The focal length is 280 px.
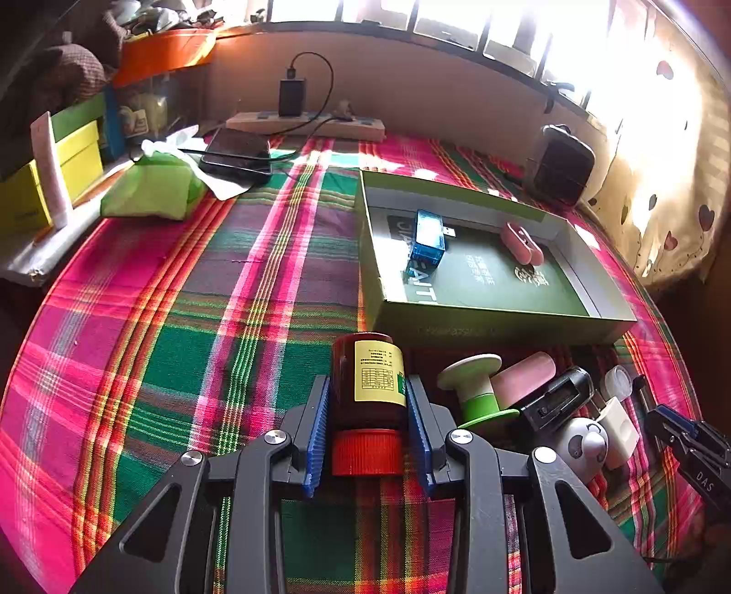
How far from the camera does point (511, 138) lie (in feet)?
1.52

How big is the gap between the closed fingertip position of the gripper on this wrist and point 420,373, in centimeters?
3.2

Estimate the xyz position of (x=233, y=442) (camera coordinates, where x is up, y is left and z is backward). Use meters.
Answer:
(-0.058, 0.057, -0.104)

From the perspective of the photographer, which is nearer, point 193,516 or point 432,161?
point 193,516

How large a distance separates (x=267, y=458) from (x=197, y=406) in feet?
0.22

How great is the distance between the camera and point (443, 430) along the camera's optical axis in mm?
83

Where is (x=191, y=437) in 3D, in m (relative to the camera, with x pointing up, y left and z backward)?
(-0.057, 0.078, -0.101)

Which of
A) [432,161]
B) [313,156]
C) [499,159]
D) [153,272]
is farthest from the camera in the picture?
[499,159]

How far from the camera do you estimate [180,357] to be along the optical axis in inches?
4.88

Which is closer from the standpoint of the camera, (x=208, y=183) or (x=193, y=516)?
(x=193, y=516)

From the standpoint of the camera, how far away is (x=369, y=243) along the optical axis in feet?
0.50

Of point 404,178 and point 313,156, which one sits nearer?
point 404,178

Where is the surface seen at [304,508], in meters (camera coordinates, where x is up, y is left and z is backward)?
(-0.081, 0.024, -0.092)

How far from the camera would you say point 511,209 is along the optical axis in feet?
0.80

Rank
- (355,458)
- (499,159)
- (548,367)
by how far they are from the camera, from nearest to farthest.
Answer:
(355,458)
(548,367)
(499,159)

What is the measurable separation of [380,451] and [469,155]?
546mm

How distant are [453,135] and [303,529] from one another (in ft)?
2.07

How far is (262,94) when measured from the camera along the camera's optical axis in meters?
0.41

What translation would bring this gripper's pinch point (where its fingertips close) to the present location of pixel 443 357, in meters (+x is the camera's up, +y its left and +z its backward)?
(0.009, -0.044, -0.020)

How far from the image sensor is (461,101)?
42.1 centimetres

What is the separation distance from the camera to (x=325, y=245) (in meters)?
0.20

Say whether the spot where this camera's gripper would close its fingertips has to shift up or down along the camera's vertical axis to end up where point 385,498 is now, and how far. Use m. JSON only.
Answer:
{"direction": "down", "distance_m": 0.045}

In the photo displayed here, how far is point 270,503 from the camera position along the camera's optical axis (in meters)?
0.05

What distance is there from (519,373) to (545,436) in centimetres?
3.7

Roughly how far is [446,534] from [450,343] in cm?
9.9

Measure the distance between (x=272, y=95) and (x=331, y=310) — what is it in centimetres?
52.5

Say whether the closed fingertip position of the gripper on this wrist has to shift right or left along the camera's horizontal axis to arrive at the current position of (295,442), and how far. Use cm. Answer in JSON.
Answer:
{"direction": "left", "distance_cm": 2.1}
